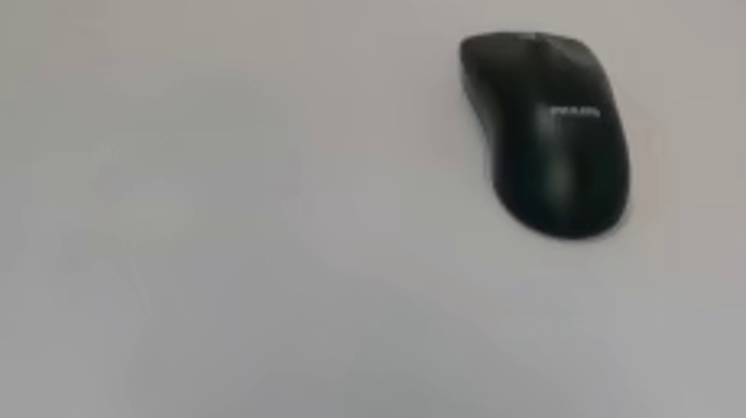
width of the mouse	5cm
